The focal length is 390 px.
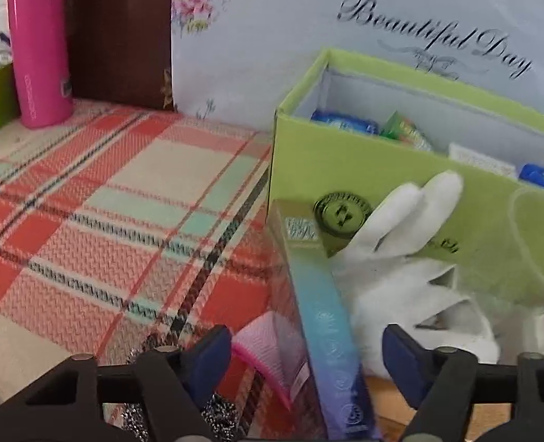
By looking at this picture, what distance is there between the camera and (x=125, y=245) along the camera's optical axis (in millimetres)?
238

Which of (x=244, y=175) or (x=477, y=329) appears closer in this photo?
(x=477, y=329)

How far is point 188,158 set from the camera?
0.317 meters

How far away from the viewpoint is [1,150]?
313 mm

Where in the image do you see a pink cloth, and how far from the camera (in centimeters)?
(268, 353), 18.3 centimeters

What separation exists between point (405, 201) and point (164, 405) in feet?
0.479

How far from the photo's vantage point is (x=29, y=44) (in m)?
0.305

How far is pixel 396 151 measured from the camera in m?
0.187

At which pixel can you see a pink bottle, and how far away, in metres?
[39, 40], 0.308 metres

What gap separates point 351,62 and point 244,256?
19.4cm

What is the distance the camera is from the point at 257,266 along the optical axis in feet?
0.774

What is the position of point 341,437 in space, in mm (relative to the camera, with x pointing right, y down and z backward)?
(23, 77, -122)

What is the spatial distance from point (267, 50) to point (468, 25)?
0.581ft

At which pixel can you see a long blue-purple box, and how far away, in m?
(330,328), 0.159 m

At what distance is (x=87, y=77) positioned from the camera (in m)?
0.398

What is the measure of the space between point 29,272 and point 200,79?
0.242 meters

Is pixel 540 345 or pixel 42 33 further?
pixel 42 33

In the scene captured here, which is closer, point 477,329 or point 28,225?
point 477,329

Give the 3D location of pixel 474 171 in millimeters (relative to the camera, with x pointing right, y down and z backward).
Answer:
(103, -26, -179)

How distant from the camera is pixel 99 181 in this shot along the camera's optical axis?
28.4 cm
